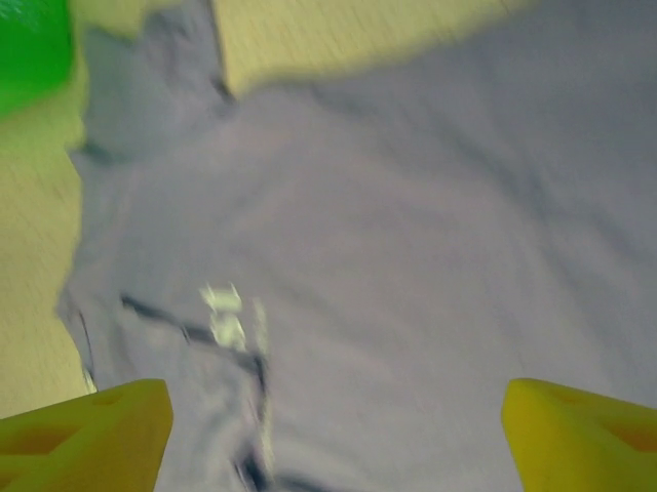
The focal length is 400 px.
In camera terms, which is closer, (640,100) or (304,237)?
(640,100)

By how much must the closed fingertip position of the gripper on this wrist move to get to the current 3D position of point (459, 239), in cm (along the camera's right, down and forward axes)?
(7.3, -4.1, 13.7)

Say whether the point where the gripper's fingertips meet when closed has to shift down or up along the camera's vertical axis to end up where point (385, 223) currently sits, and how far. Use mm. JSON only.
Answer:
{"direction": "up", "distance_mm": 51}

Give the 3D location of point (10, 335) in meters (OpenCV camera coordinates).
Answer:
(-0.402, 0.108, 0.500)

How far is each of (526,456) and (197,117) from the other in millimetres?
319

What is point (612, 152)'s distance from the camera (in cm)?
19.3

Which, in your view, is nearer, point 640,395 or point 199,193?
point 640,395

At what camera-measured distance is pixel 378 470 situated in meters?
0.264

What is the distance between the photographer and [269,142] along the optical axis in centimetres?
29.0

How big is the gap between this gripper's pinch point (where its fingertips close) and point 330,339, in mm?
184

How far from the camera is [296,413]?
293mm

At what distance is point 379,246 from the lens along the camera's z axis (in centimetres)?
25.3

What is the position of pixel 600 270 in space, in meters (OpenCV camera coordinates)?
(0.134, 0.010, 0.198)

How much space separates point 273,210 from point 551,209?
6.99 inches

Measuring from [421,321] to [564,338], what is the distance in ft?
0.248

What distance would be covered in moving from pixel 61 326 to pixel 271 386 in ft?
0.954

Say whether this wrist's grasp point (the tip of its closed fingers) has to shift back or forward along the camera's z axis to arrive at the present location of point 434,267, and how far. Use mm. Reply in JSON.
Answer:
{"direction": "forward", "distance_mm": 144}

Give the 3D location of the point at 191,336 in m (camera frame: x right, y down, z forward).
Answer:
(-0.118, 0.074, 0.341)

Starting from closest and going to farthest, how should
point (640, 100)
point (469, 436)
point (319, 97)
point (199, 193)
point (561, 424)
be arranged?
1. point (561, 424)
2. point (640, 100)
3. point (469, 436)
4. point (319, 97)
5. point (199, 193)

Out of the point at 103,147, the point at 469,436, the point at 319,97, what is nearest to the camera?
the point at 469,436

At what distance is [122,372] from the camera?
1.284ft

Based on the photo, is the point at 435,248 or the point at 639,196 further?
the point at 435,248

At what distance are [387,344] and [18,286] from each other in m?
0.473

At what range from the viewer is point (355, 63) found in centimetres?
25.5

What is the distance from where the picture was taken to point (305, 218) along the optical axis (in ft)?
0.914

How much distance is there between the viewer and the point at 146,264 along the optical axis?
1.196ft

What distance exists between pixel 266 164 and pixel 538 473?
0.254 meters
